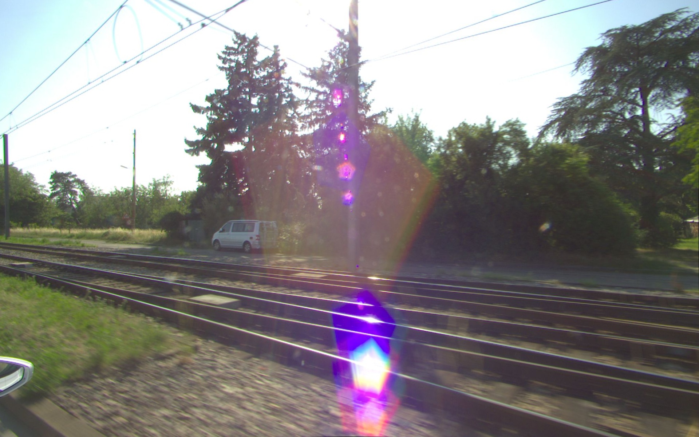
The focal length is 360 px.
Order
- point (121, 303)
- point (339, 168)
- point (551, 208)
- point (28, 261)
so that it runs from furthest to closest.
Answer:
1. point (339, 168)
2. point (28, 261)
3. point (551, 208)
4. point (121, 303)

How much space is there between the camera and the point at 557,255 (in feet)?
48.6

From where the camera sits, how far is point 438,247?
17.9 metres

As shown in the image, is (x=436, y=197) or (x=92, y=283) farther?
(x=436, y=197)

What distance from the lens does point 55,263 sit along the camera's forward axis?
14.6 meters

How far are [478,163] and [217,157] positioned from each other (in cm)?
2897

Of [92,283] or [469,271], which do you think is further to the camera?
[469,271]

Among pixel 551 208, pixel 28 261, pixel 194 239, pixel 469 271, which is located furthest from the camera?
pixel 194 239

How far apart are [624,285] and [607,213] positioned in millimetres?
5698

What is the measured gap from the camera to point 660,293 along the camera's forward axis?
26.1 feet

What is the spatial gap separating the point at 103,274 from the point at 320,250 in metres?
11.2

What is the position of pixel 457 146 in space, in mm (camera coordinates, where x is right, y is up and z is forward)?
(5574, 3925, 18569)

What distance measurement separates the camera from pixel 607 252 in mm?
14182

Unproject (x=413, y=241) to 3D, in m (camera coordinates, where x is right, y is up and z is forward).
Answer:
(3.28, -0.81, 18.57)

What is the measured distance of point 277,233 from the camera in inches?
884

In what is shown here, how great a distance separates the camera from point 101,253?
798 inches

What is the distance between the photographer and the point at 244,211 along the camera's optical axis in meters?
25.3

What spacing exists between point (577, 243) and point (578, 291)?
25.8ft

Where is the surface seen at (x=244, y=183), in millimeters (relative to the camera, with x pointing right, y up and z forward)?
(-10672, 4062, 36184)

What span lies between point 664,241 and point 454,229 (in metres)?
17.3

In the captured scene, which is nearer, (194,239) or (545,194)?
(545,194)

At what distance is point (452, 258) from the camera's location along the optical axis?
54.3ft

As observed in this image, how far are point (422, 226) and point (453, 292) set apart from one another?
37.1 ft
